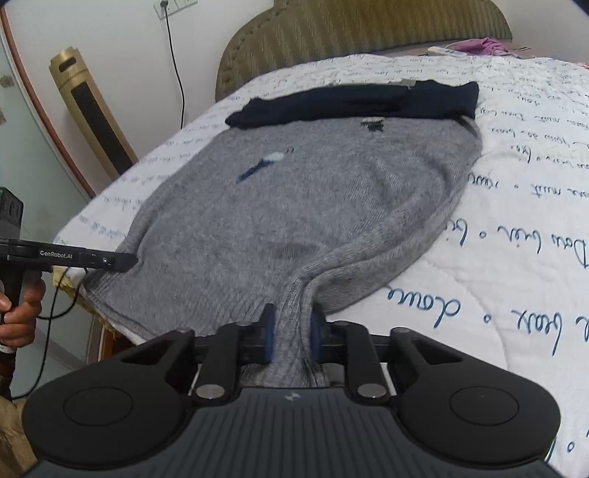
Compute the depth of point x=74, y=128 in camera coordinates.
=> About 83.0 cm
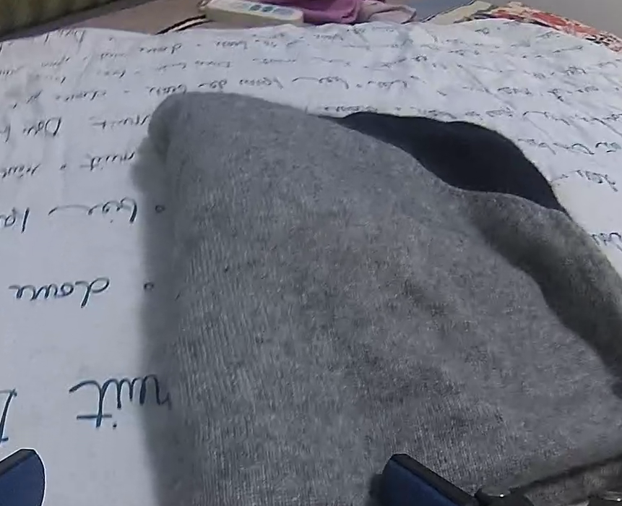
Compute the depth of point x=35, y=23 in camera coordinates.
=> About 91.8 cm
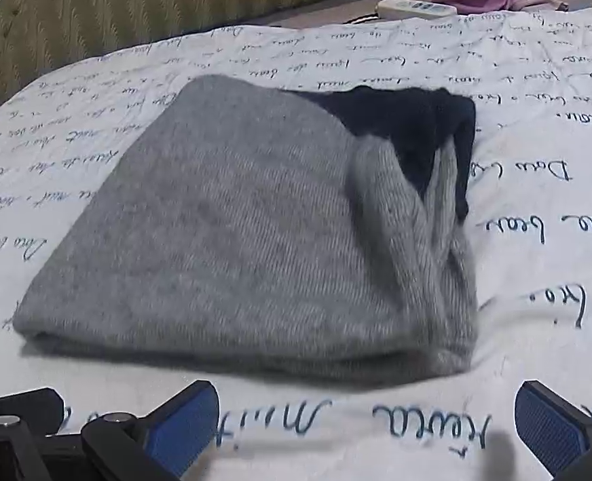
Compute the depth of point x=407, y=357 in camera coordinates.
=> About 17.6 cm
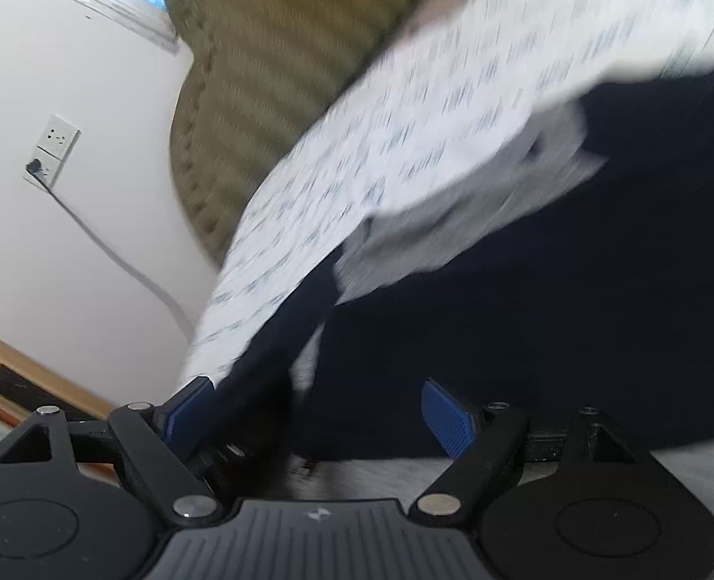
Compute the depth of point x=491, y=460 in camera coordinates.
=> About 7.2 cm
